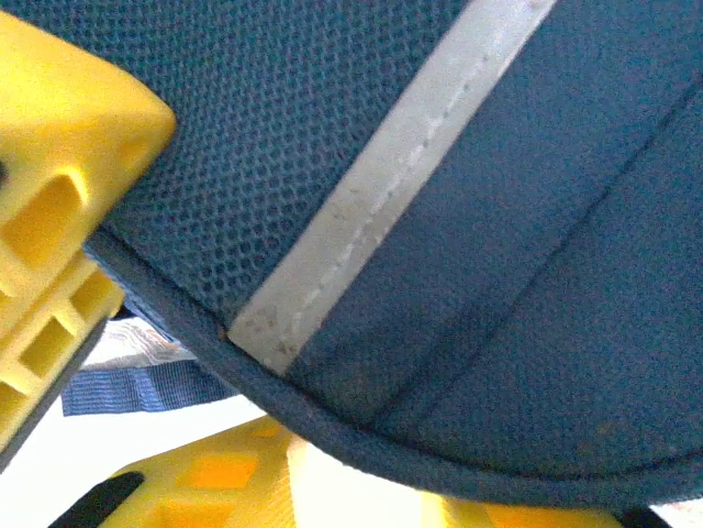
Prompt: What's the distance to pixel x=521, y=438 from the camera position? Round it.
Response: Estimated at 6 centimeters.

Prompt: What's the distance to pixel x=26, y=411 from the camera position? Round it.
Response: Pixel x=26, y=411 sits about 7 centimeters away.

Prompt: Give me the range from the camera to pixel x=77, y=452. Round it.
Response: About 24 centimeters from the camera.

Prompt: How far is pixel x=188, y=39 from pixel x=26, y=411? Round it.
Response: 7 centimeters

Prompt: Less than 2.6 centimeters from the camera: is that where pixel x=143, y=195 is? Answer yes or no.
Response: no

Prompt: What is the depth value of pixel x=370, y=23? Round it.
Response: Close to 7 centimeters.

